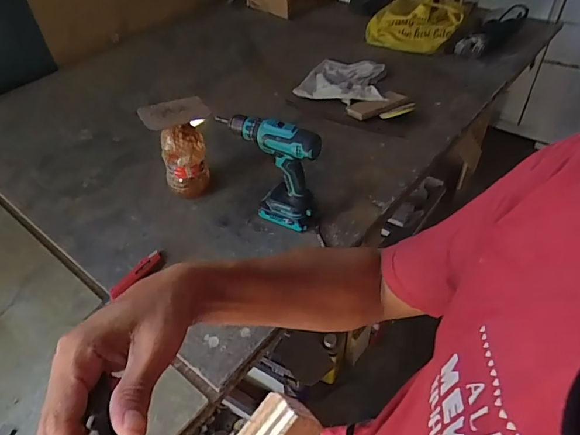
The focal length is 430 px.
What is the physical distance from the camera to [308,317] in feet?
1.40

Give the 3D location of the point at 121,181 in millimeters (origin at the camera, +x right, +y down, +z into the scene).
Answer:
(-394, -84, 1011)

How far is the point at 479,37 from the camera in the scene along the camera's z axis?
1348 mm

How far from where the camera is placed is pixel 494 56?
132.3cm

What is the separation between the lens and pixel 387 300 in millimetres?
468

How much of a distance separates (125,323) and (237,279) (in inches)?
4.19

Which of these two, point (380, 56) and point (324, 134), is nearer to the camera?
point (324, 134)

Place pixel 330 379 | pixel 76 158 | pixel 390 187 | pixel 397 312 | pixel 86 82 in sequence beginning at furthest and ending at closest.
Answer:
pixel 330 379, pixel 86 82, pixel 76 158, pixel 390 187, pixel 397 312

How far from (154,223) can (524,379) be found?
0.79 m

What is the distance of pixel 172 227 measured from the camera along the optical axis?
0.90 metres

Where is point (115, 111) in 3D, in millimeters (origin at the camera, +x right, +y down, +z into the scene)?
(-528, -319, 1308)

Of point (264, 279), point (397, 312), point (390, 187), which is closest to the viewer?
point (264, 279)

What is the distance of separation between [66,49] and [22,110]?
326 mm

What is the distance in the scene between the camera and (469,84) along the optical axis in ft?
4.17

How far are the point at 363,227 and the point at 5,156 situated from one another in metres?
0.93

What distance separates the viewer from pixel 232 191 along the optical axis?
0.99 metres

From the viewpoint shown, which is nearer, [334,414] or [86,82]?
[86,82]

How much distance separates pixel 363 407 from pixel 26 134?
1298 millimetres

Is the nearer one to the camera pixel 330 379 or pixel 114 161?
pixel 114 161

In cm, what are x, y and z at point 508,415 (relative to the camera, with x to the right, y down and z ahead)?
(12.4, 11.3, 24.6)

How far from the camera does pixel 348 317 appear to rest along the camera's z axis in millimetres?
448

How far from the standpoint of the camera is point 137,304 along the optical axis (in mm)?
295

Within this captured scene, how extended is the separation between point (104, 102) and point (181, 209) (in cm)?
57.2
